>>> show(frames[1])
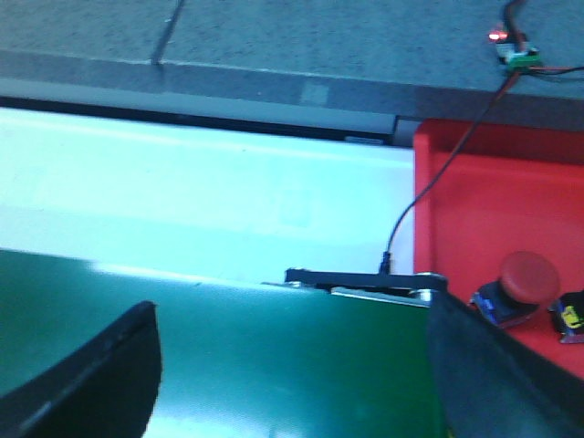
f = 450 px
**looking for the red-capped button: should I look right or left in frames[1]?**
right

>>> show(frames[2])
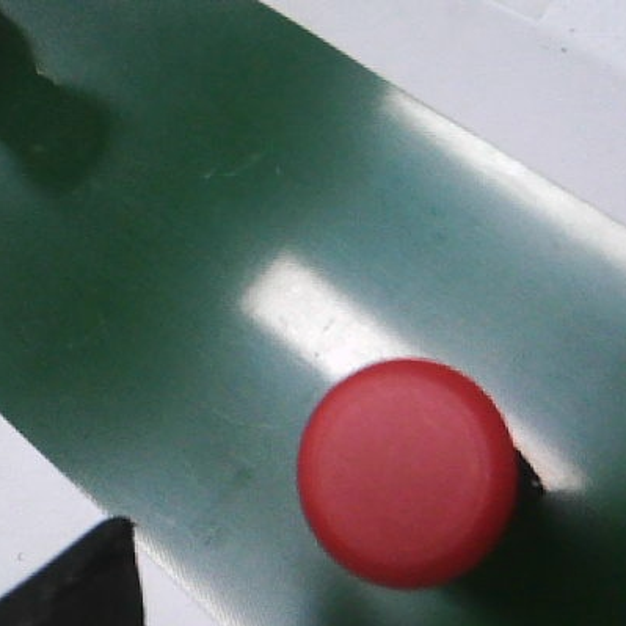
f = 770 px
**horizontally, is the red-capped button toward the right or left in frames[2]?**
right

